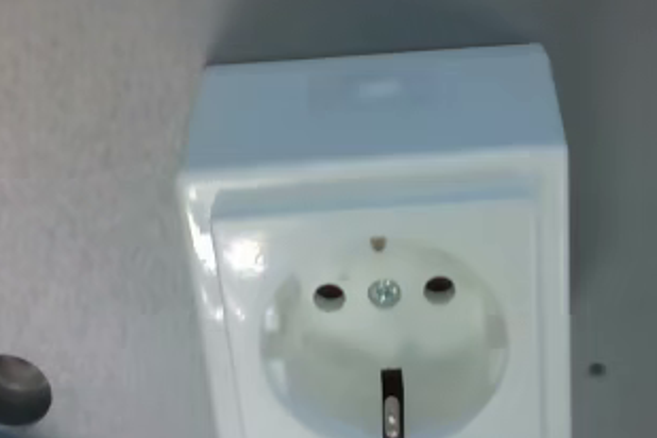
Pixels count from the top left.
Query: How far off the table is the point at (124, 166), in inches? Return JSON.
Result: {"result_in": 0.0}
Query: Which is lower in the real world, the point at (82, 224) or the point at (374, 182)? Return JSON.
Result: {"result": "point at (82, 224)"}
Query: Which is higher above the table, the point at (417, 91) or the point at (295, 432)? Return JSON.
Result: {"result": "point at (295, 432)"}
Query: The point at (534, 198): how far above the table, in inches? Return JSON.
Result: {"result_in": 1.9}
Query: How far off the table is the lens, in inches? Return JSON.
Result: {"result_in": 8.9}
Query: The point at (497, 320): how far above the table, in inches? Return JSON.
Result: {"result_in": 1.9}
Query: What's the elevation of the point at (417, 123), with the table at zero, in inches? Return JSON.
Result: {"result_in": 1.3}
